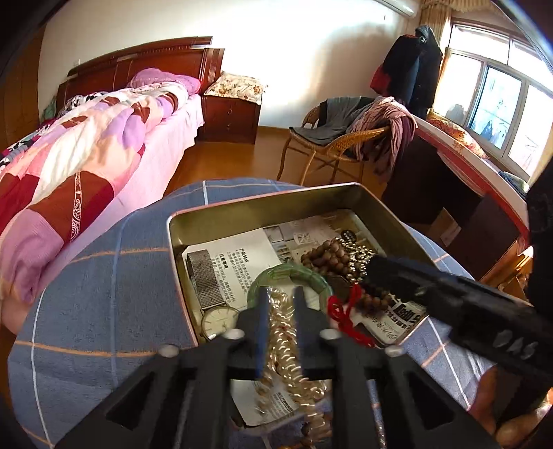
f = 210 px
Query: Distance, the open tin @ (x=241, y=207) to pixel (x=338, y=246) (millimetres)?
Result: It's about 87mm.
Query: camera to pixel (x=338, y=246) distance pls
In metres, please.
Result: It's roughly 0.175m from the lens.
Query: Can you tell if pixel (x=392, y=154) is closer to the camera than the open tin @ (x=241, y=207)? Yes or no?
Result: no
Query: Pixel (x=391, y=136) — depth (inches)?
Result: Roughly 31.5in from the viewpoint.
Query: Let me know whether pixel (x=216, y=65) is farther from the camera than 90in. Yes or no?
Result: no
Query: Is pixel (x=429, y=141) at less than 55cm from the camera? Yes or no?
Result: no
